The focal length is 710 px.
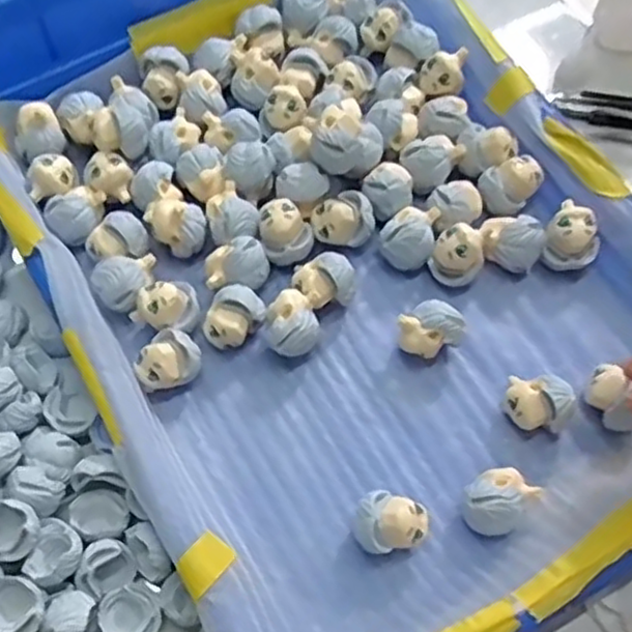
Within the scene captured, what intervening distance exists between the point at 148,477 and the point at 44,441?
5.1cm

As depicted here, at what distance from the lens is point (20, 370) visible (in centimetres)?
29.2

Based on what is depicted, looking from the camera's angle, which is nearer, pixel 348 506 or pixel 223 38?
pixel 348 506

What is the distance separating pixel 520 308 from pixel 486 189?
59 millimetres

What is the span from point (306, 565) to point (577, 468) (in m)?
0.121

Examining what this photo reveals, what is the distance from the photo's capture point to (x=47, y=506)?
0.266 m

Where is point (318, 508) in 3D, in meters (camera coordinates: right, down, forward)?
(0.001, 0.081, 0.289)

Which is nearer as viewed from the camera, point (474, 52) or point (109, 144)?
point (109, 144)

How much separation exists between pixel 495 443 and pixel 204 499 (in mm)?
127

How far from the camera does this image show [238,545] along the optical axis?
10.85 inches

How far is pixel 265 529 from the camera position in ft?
0.923

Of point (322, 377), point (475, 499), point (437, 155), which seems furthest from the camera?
point (437, 155)

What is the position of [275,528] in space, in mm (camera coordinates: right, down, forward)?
(-17, 89, 282)

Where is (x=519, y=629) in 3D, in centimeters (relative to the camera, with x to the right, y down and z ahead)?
(7.3, 11.3, 24.7)

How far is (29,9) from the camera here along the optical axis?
13.56 inches

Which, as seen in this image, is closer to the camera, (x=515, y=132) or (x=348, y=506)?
(x=348, y=506)

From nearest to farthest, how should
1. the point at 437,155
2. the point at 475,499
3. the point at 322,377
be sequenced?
the point at 475,499 < the point at 322,377 < the point at 437,155

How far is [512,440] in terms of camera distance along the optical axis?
0.307 m

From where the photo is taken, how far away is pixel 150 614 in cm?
25.9

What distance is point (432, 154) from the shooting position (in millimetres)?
348

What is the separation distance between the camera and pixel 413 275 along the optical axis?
340 mm

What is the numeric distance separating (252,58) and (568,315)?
0.196 metres

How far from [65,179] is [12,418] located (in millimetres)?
120
